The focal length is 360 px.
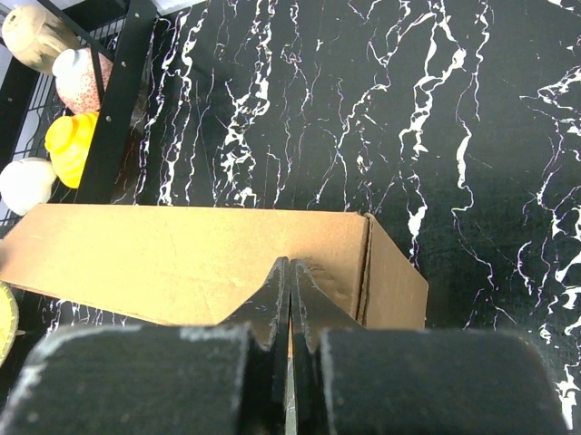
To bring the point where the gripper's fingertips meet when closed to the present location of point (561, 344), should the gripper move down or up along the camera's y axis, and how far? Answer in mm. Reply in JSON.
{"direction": "down", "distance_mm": 67}

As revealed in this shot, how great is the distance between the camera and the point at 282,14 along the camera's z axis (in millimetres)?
455

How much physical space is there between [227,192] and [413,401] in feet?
1.326

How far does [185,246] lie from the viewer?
0.181m

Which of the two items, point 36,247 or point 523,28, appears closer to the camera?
point 36,247

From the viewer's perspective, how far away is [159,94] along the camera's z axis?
531mm

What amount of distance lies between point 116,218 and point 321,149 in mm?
224

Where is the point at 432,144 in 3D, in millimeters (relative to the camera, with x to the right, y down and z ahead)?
(127, -70, 324)

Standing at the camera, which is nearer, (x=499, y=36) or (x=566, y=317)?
(x=566, y=317)

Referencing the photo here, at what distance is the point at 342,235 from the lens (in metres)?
0.147

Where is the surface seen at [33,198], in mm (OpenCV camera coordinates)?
(-402, -35, 541)

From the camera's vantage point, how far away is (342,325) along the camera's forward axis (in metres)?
0.080

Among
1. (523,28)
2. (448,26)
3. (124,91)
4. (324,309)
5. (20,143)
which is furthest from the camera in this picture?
(20,143)

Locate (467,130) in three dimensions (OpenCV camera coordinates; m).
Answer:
(0.154, -0.081, 0.312)

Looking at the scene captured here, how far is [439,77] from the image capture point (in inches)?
13.25

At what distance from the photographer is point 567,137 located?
10.87 inches

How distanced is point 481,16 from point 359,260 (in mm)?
323

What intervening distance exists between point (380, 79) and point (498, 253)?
0.675 ft

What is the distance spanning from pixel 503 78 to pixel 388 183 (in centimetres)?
13.4

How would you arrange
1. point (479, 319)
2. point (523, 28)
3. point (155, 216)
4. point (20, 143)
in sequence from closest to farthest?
point (155, 216) < point (479, 319) < point (523, 28) < point (20, 143)

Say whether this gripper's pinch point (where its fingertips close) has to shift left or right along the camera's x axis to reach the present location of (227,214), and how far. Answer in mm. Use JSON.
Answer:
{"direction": "left", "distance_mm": 32}

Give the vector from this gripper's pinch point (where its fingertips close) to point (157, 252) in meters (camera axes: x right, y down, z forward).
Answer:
(-0.071, -0.003, 0.038)

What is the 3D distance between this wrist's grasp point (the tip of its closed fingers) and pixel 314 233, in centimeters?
1.8

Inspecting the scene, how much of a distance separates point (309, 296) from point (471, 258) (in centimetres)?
23.2

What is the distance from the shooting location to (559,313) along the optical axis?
25.1 cm

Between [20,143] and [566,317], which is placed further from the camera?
[20,143]

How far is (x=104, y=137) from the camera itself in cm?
48.3
